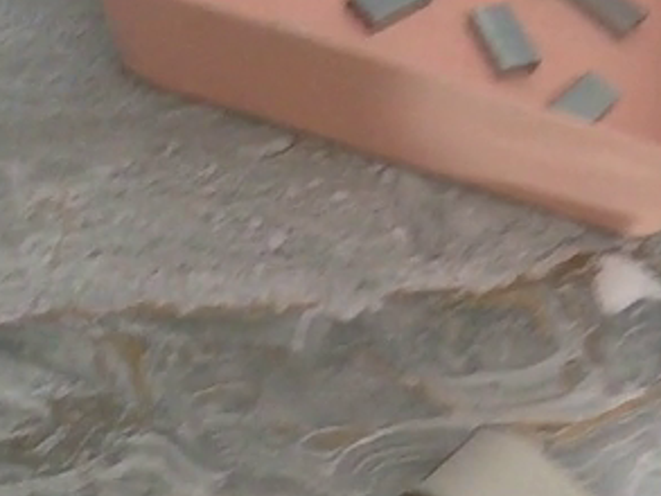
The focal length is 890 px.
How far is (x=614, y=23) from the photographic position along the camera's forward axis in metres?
0.286

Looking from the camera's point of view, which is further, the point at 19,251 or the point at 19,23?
the point at 19,23

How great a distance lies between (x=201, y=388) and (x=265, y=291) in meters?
0.031

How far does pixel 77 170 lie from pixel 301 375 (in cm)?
8.1

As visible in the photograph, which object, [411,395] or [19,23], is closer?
[411,395]

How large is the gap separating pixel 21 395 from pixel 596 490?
0.140m

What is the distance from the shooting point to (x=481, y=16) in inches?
10.94

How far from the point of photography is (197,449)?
20.3 cm

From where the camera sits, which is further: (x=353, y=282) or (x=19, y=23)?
(x=19, y=23)

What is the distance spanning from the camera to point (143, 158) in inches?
9.56

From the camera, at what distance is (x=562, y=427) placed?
218 mm

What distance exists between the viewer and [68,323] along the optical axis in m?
0.215

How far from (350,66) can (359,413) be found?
0.083 meters

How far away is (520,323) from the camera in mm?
232

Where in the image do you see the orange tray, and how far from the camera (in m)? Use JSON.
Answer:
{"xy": [416, 116], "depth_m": 0.228}

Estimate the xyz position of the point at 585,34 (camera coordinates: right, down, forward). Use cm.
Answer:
(8.1, -6.7, 28.7)

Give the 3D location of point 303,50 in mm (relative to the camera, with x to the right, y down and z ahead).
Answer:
(-6, -46, 217)

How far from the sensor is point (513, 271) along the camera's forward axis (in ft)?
0.787
